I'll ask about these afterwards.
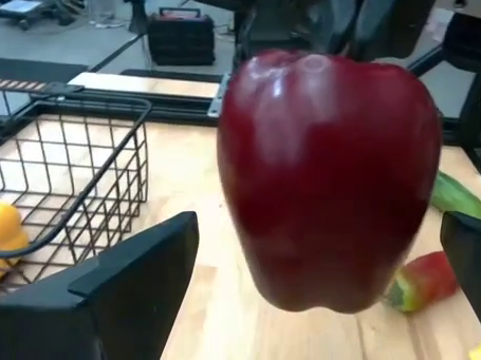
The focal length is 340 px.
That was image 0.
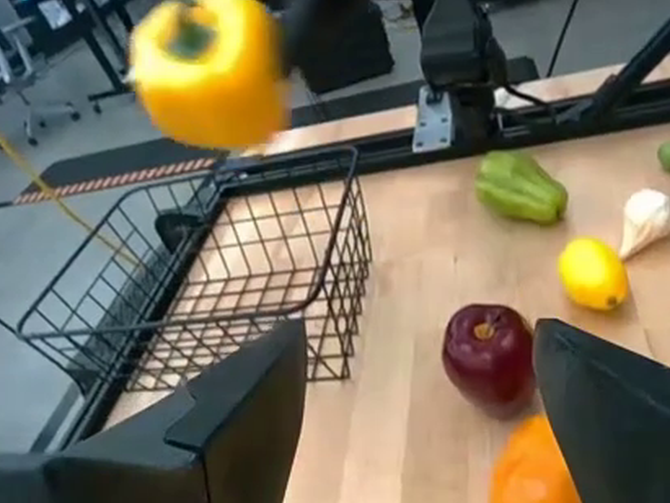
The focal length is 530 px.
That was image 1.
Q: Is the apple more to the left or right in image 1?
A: right
